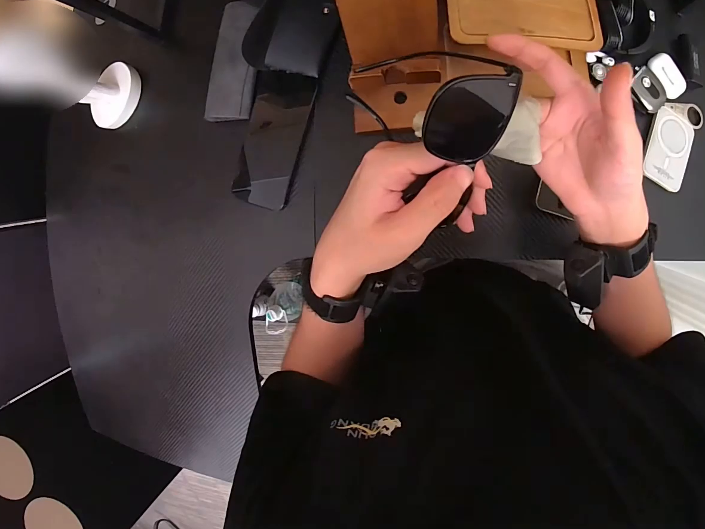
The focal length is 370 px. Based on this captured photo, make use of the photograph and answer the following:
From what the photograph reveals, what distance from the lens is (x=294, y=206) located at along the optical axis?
42.6 centimetres

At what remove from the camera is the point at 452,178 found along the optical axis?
21.1 cm

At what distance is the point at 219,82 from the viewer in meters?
0.40

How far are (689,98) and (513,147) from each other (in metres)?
0.34

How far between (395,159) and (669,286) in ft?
2.31

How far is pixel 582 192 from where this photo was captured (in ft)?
0.74

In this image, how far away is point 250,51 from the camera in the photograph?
379 millimetres

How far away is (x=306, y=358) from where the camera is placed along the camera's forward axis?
0.36 metres

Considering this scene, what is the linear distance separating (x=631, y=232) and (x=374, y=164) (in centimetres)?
20.4

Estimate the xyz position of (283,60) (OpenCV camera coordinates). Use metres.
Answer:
(-0.090, -0.237, 0.383)

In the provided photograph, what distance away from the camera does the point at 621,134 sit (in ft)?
0.51

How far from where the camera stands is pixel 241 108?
1.326ft

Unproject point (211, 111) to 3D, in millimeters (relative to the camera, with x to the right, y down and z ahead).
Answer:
(-184, -188, 412)

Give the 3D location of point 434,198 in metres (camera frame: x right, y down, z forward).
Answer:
(0.048, -0.039, 0.209)

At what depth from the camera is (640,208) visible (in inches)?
8.14
